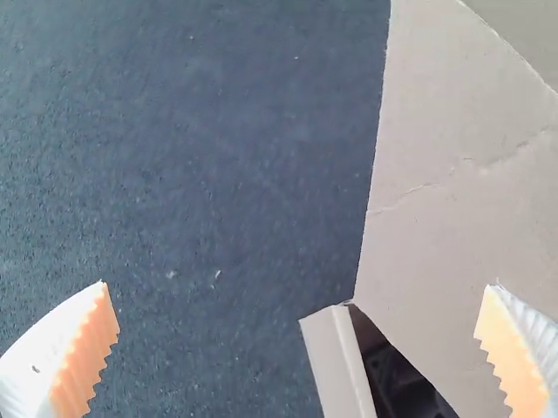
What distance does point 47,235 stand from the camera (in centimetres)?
24.8

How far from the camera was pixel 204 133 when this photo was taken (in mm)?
283

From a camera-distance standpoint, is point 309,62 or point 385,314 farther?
point 309,62

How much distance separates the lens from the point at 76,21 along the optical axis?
0.968 ft

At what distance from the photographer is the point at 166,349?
0.243 metres

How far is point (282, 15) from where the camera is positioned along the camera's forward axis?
0.321 m

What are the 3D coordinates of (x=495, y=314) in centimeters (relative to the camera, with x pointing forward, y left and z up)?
(11.4, -5.1, -2.5)

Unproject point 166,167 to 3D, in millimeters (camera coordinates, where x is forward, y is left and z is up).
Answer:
(273, 79, 29)

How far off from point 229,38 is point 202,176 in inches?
4.11

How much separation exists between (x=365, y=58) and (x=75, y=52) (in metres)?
0.208

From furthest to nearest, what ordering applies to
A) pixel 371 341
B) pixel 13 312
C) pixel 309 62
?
pixel 309 62, pixel 13 312, pixel 371 341

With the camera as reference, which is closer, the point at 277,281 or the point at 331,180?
the point at 277,281

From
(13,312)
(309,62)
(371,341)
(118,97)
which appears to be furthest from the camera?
(309,62)

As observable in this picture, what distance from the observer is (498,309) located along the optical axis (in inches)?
4.45

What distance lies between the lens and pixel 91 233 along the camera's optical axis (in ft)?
0.833

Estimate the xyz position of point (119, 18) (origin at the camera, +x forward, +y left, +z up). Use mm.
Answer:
(300, 132, 146)

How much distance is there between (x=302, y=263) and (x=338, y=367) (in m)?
0.092

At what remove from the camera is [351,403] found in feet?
0.567

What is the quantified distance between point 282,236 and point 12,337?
7.00 inches

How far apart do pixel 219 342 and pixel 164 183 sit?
0.316ft

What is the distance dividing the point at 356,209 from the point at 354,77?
0.094m

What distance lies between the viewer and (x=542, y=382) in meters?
0.085

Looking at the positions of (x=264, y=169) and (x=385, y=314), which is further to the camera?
(x=264, y=169)
